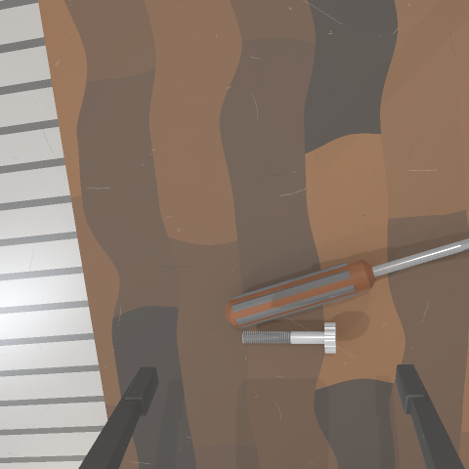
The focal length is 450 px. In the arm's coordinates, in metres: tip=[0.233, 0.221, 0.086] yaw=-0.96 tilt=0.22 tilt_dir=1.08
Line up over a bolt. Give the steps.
Bolt: at (296, 337)
Going straight down, the gripper lands at: (291, 321)
Gap right in the image ≈ 0.004 m
Gap up in the image ≈ -0.004 m
Image right, in the arm's axes = (cos(yaw), sin(yaw)) = (cos(-0.96), sin(-0.96)) = (0.574, -0.819)
Image up, in the arm's axes = (-sin(yaw), cos(yaw)) = (0.819, 0.574)
Move = gap right × image right + gap up × image up = 0.004 × (0.574, -0.819) + (-0.004) × (0.819, 0.574) = (-0.001, -0.006) m
New position = tip + move = (0.233, 0.221) + (-0.001, -0.006) = (0.232, 0.215) m
Length of the move = √((-0.001)² + (-0.006)²) = 0.006 m
Lined up before the move (within 0.02 m)? 0.006 < 0.02, so yes
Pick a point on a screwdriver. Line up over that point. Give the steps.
Screwdriver: at (325, 286)
Going straight down, the gripper lands at: (291, 321)
Gap right in the image ≈ 0.018 m
Gap up in the image ≈ 0.024 m
Image right, in the arm's axes = (cos(yaw), sin(yaw)) = (cos(-0.96), sin(-0.96)) = (0.574, -0.819)
Image up, in the arm's axes = (-sin(yaw), cos(yaw)) = (0.819, 0.574)
Move = gap right × image right + gap up × image up = 0.018 × (0.574, -0.819) + 0.024 × (0.819, 0.574) = (0.030, -0.001) m
New position = tip + move = (0.233, 0.221) + (0.030, -0.001) = (0.263, 0.220) m
Length of the move = √(0.030² + (-0.001)²) = 0.030 m
Lined up before the move (within 0.02 m)? 0.030 ≥ 0.02, so no
